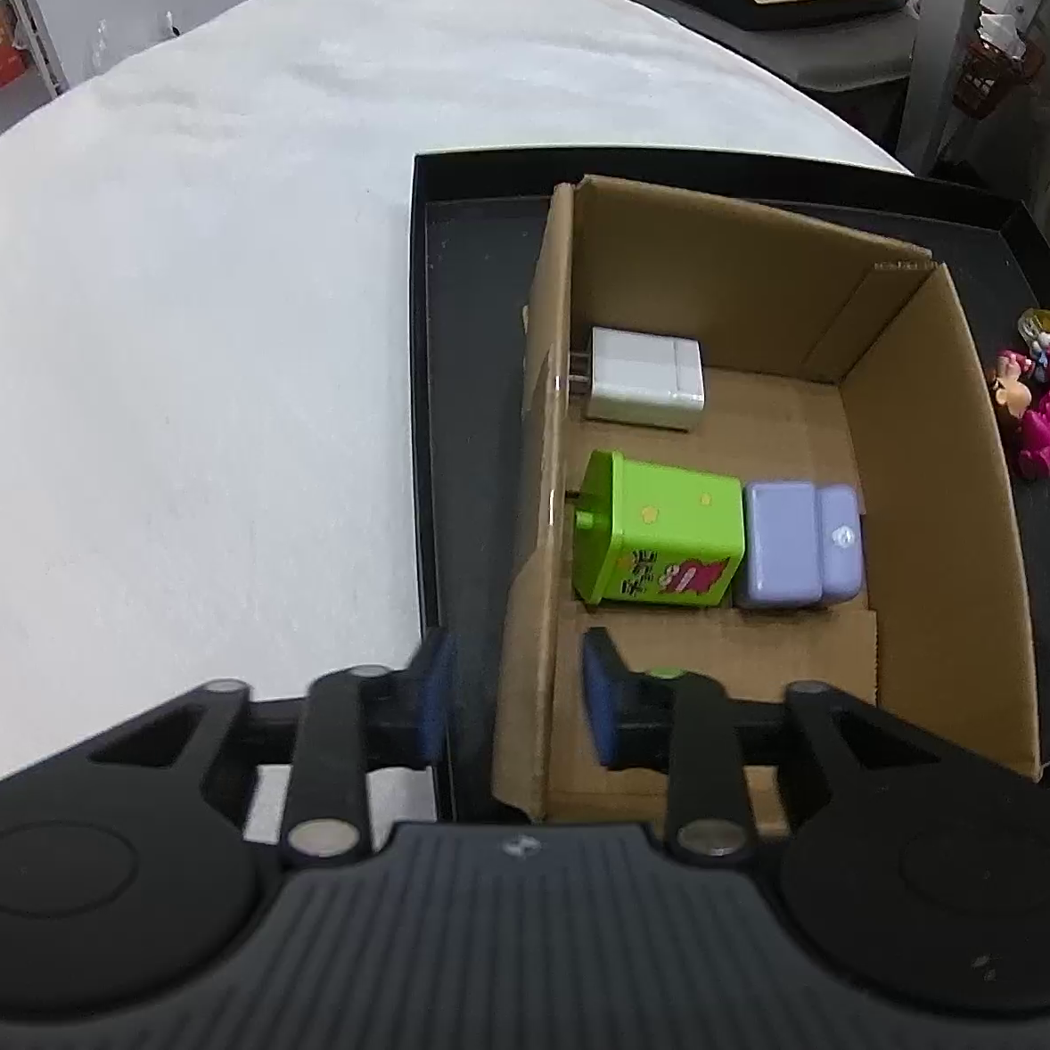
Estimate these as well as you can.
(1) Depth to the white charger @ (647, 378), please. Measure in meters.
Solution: 0.250 meters.
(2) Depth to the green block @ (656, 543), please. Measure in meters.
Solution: 0.201 meters.
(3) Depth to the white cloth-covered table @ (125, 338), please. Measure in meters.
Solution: 0.292 meters.
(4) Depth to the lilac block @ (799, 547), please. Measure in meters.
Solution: 0.210 meters.
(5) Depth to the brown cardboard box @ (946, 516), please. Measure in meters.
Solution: 0.196 meters.
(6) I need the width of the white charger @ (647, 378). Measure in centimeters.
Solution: 4.5 centimeters.
